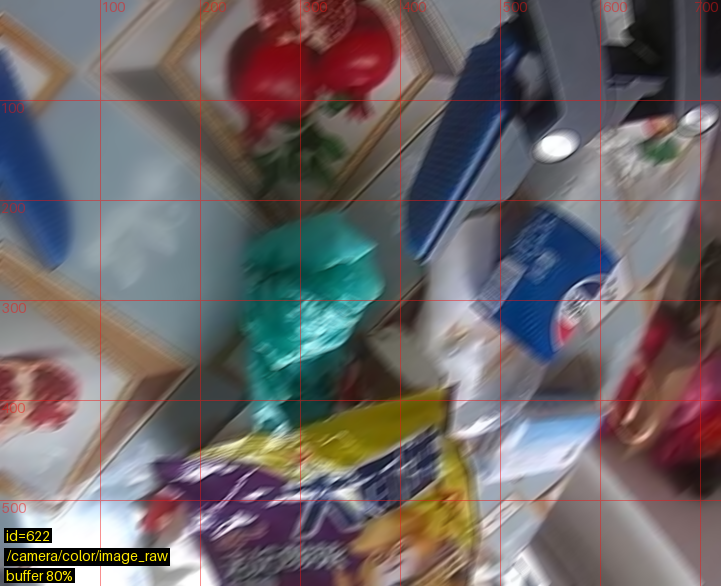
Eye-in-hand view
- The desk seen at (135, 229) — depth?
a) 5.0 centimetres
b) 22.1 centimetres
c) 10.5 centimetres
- b) 22.1 centimetres
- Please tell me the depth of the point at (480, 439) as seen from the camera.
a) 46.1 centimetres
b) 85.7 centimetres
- a) 46.1 centimetres
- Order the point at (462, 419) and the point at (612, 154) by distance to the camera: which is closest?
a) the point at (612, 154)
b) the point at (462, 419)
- a) the point at (612, 154)
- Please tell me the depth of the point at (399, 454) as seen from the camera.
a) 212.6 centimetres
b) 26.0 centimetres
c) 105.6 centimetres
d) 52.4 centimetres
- b) 26.0 centimetres
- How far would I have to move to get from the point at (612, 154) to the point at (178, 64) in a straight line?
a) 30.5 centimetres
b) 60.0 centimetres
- a) 30.5 centimetres
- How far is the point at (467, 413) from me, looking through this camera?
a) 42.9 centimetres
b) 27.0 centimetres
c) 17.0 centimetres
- a) 42.9 centimetres
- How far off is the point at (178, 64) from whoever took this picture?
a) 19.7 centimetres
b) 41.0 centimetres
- a) 19.7 centimetres
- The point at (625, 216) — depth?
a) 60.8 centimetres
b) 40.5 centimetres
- b) 40.5 centimetres
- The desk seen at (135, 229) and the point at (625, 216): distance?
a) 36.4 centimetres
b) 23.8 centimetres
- a) 36.4 centimetres
